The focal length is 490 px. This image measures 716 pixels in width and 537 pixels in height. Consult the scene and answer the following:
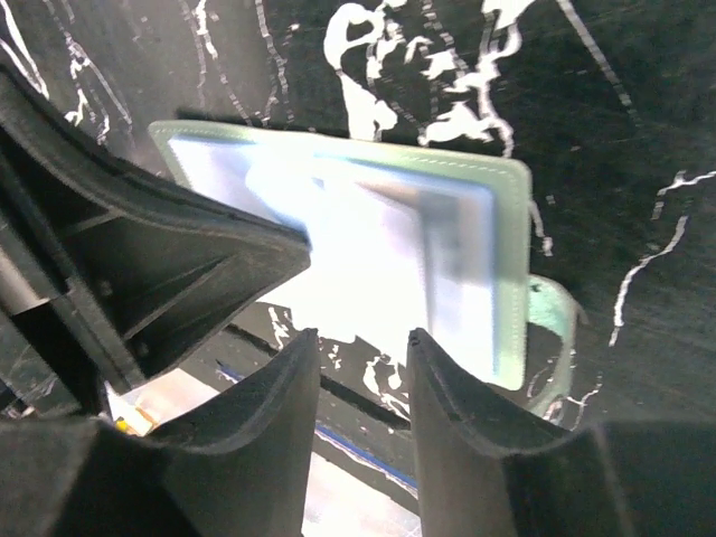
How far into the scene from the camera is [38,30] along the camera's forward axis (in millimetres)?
219

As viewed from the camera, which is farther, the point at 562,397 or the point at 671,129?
the point at 562,397

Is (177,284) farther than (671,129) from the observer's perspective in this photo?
Yes

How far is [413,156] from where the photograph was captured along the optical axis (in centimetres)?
14.3

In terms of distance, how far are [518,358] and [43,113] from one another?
0.170 metres

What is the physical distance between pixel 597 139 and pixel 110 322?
143 mm

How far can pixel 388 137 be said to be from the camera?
14.9 cm

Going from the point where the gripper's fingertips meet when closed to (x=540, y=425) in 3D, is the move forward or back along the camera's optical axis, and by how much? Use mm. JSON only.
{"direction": "back", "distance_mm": 76}

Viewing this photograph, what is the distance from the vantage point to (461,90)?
0.125 m

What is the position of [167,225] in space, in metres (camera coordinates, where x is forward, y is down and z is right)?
(0.147, -0.013, -0.057)

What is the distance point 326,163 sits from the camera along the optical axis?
167 mm

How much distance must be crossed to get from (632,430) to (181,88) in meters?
0.197

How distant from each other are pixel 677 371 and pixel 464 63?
0.113 metres

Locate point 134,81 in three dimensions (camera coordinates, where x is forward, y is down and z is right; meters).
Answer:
(0.204, -0.078, -0.093)

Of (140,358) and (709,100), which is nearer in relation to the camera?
(709,100)

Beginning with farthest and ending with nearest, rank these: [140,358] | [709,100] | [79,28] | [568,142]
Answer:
[79,28], [140,358], [568,142], [709,100]

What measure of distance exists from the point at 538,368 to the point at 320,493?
1.322ft

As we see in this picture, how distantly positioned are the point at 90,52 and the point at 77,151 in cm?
10.9

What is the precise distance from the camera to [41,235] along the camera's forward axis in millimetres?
123

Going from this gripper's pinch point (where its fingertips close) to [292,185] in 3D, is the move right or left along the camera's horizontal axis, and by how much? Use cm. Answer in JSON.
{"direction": "left", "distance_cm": 2.6}

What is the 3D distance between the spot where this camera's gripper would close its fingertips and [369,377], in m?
0.123

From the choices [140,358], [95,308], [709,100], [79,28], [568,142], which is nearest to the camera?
[709,100]

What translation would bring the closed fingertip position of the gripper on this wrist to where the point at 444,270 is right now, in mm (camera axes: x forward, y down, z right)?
(19, -20, 29)

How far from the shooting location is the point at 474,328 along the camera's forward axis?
179 millimetres

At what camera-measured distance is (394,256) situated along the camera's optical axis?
177mm

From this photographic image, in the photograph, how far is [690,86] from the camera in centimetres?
9.7

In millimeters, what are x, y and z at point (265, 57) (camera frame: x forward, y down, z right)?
(155, -67, -29)
